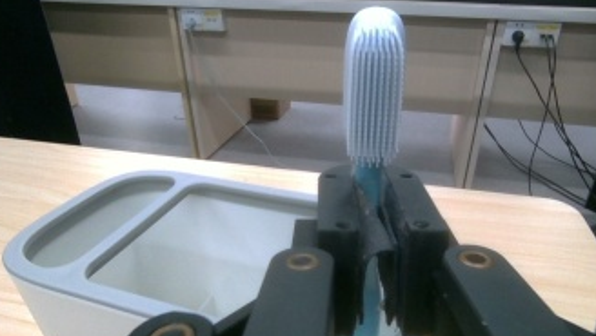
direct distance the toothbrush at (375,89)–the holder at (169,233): 0.12 meters
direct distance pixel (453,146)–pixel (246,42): 1.04 meters
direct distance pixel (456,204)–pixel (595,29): 1.20 meters
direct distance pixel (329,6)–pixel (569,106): 0.89 meters
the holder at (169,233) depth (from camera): 0.18 meters
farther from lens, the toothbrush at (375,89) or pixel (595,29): pixel (595,29)
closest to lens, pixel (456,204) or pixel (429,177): pixel (456,204)
